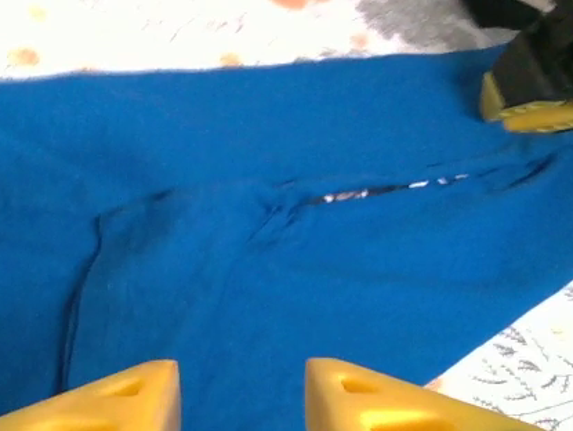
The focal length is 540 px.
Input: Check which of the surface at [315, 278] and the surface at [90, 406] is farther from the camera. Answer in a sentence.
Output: I think the surface at [315, 278].
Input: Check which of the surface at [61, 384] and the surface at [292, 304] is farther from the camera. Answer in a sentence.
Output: I think the surface at [292, 304].
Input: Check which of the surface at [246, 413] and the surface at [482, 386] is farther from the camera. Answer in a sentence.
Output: I think the surface at [482, 386].
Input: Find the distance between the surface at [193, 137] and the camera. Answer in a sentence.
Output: It's about 31.1 cm away.
